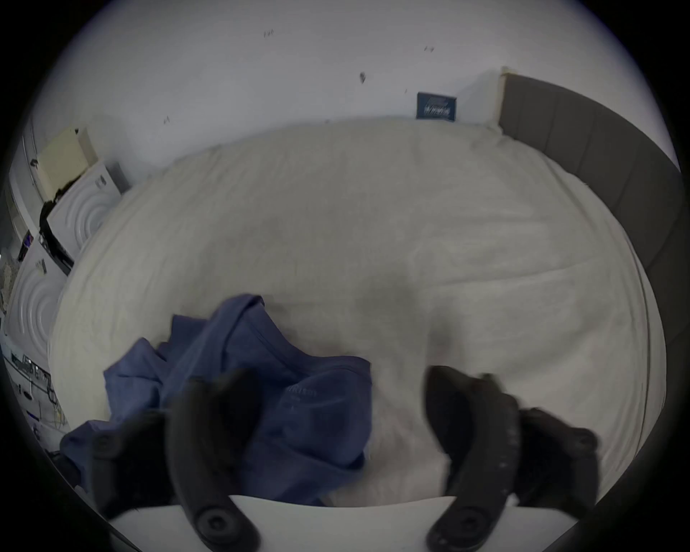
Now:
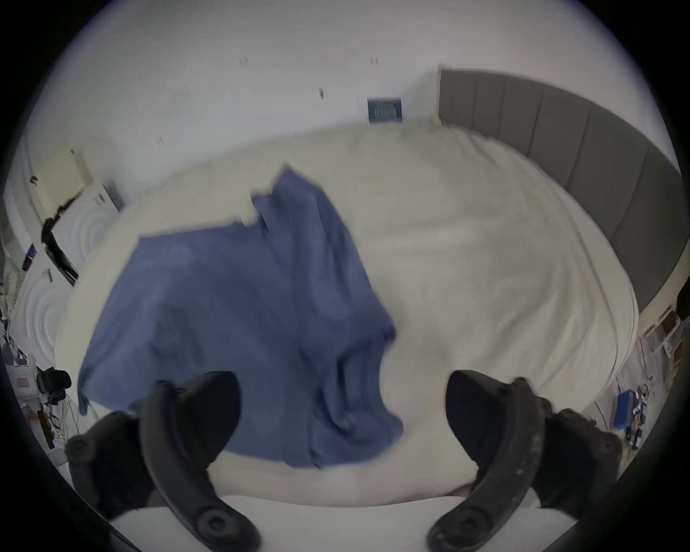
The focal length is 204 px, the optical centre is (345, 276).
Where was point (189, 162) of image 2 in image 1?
[197, 146]
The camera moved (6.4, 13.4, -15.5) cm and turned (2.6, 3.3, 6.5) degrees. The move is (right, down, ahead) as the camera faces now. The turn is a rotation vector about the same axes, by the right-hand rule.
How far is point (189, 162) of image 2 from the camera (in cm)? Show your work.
Match in image 1: (197, 146)
Lens distortion: too large to triangulate
Depth ≈ 85.0 cm
